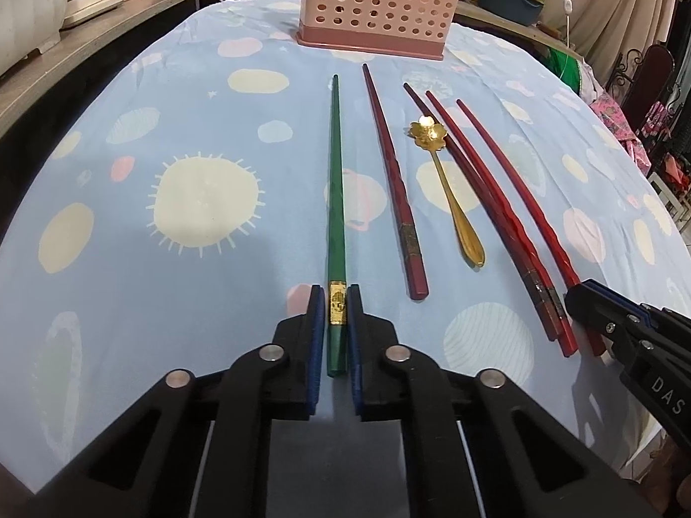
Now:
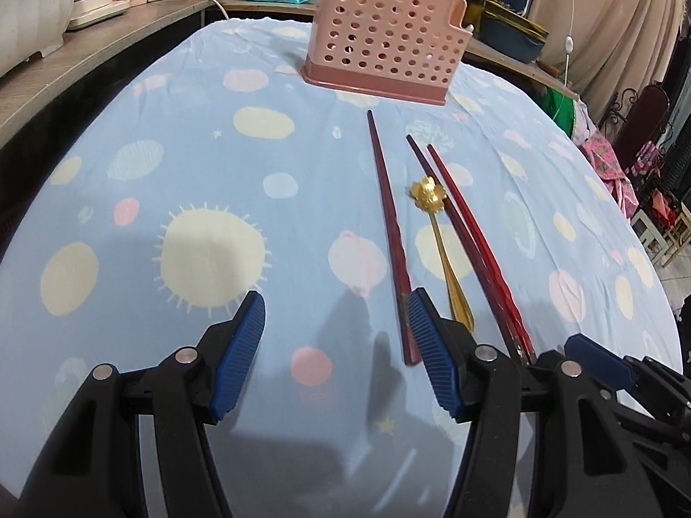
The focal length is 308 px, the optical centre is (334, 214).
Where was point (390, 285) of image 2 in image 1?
[391, 217]
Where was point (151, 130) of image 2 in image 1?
[148, 99]
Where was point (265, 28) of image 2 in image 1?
[258, 4]
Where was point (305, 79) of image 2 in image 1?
[299, 42]
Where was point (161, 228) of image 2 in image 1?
[155, 178]
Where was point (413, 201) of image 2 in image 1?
[413, 140]
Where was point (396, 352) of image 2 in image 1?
[400, 285]
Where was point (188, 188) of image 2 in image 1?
[183, 142]
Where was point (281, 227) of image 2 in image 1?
[275, 167]
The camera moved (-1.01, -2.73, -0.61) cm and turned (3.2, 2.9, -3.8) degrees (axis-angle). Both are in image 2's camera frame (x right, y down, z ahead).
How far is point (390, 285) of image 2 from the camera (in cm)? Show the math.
Match in image 1: (391, 217)
Lens distortion: small
With the camera's turn undone = (391, 217) rotated by (-3.2, -2.9, 3.8) degrees = (374, 237)
Parallax in y = 237 - 285 = -48 px
Pixels from centre = 237 - 214 = 23 px
Depth = (focal length × move down - pixels from centre × move ahead) / parallax = (308 × (-2.73) - 23 × (-0.61)) / (-48) = (-840.84 - (-14.03)) / (-48) = -826.81 / (-48) = 17.2 cm
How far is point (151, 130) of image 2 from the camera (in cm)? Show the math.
Match in image 1: (148, 99)
Lens distortion: too large to triangulate
Estimated depth ≈ 21.9 cm
